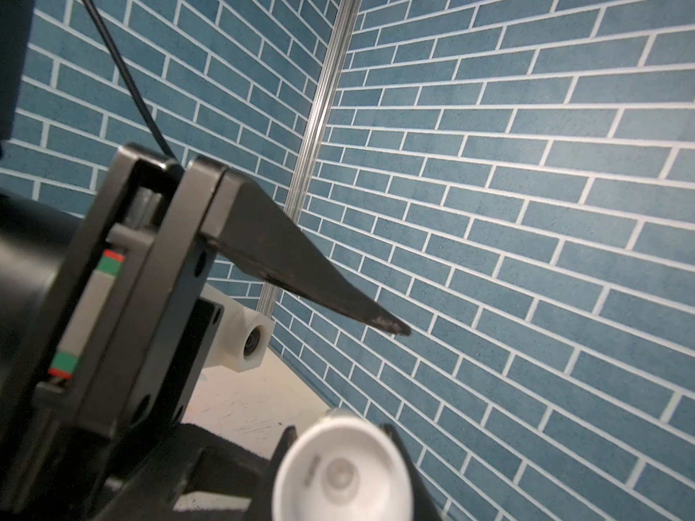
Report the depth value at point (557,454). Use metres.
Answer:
Seen from the camera, point (557,454) lies at a depth of 0.390 metres.
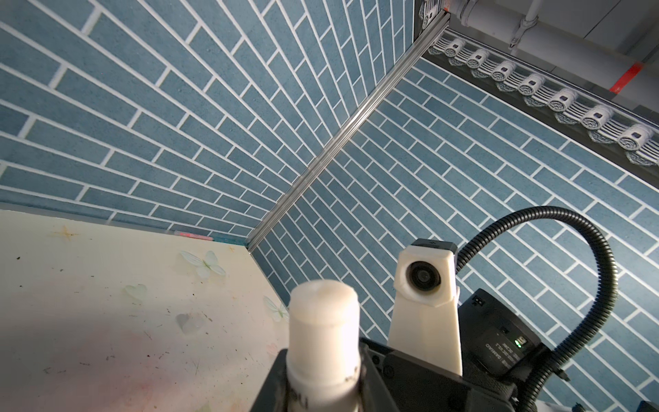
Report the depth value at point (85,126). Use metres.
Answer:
Seen from the camera, point (85,126) lies at a depth of 0.358 metres.
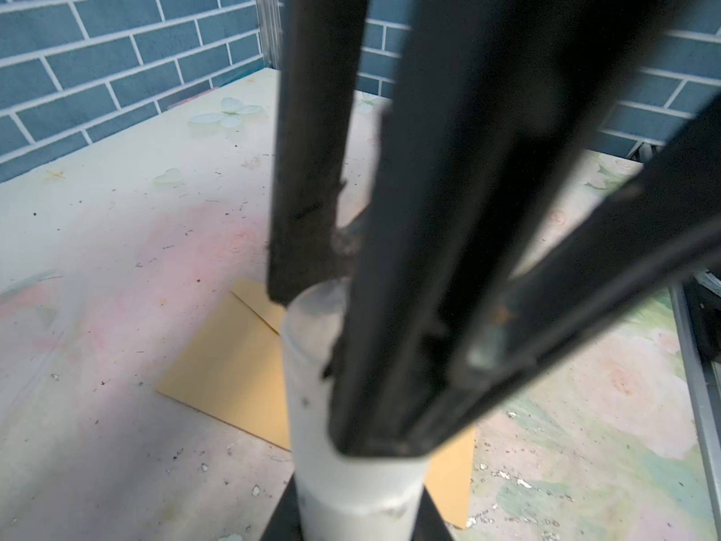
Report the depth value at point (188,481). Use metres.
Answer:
Seen from the camera, point (188,481) lies at a depth of 0.174 metres.
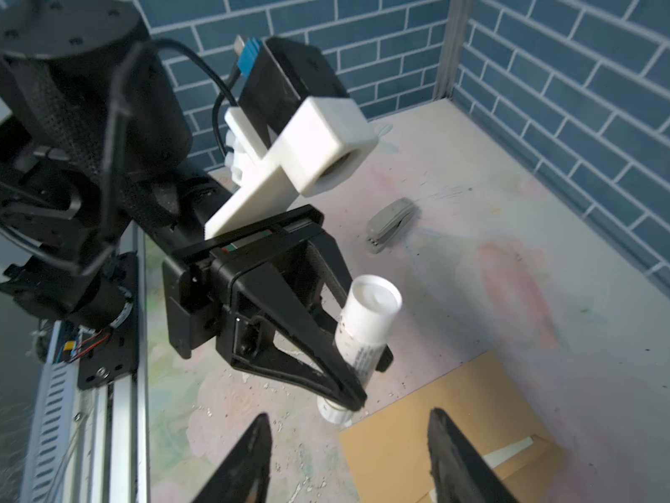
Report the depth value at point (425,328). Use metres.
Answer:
Seen from the camera, point (425,328) lies at a depth of 0.386 metres.
